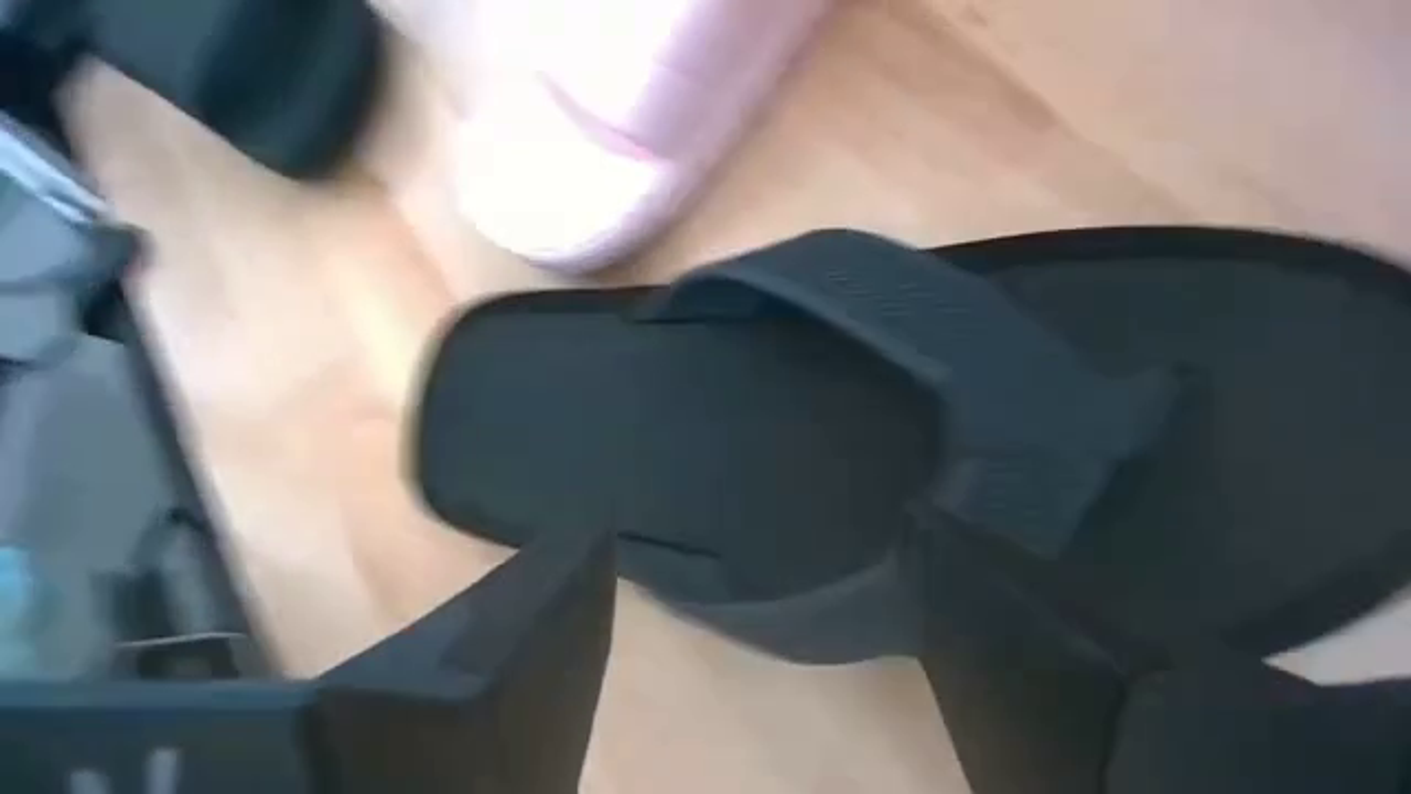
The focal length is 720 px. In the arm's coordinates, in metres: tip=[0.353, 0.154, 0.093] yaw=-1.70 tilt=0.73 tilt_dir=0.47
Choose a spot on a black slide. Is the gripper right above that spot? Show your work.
Black slide: at (1118, 393)
Where the gripper would land: (905, 544)
Offset right in the image ≈ 0.055 m
Offset up in the image ≈ 0.034 m
Image right, in the arm's axes = (cos(yaw), sin(yaw)) = (cos(-1.70), sin(-1.70)) = (-0.129, -0.992)
Image up, in the arm's axes = (-sin(yaw), cos(yaw)) = (0.992, -0.129)
Move = offset right × image right + offset up × image up = 0.055 × (-0.129, -0.992) + 0.034 × (0.992, -0.129) = (0.027, -0.059) m
Goal = tip + move = (0.353, 0.154) + (0.027, -0.059) = (0.380, 0.095) m
Distance to move = √(0.027² + (-0.059)²) = 0.065 m
Lined up (within 0.02 m)? 0.065 ≥ 0.02, so no
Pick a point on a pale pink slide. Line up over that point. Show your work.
Pale pink slide: at (600, 131)
Where the gripper would land: (905, 544)
Offset right in the image ≈ -0.083 m
Offset up in the image ≈ 0.133 m
Image right, in the arm's axes = (cos(yaw), sin(yaw)) = (cos(-1.70), sin(-1.70)) = (-0.129, -0.992)
Image up, in the arm's axes = (-sin(yaw), cos(yaw)) = (0.992, -0.129)
Move = offset right × image right + offset up × image up = -0.083 × (-0.129, -0.992) + 0.133 × (0.992, -0.129) = (0.143, 0.065) m
Goal = tip + move = (0.353, 0.154) + (0.143, 0.065) = (0.496, 0.219) m
Distance to move = √(0.143² + 0.065²) = 0.157 m
Lined up before the move (within 0.02 m)? 0.157 ≥ 0.02, so no
